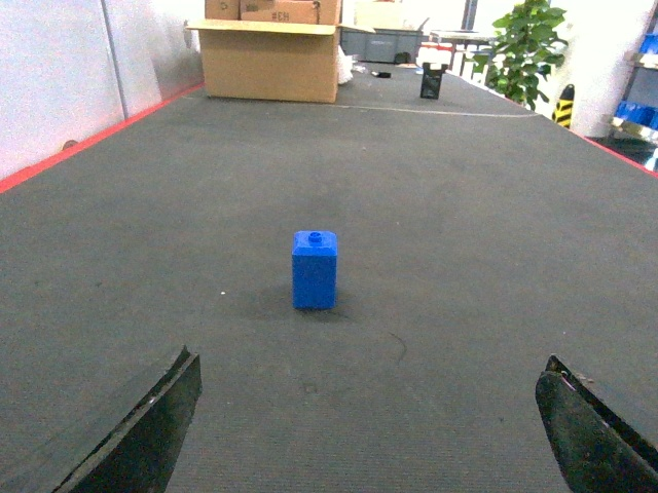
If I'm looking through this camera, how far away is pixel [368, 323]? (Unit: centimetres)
About 43.6 cm.
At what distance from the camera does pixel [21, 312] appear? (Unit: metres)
About 0.427 m from the camera.
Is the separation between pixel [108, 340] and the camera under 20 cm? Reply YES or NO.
NO
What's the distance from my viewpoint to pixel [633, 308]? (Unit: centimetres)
Approximately 48.3 cm.
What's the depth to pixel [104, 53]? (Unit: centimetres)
Close to 103.9 cm.
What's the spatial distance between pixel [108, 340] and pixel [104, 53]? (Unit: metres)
roughly 0.948 m
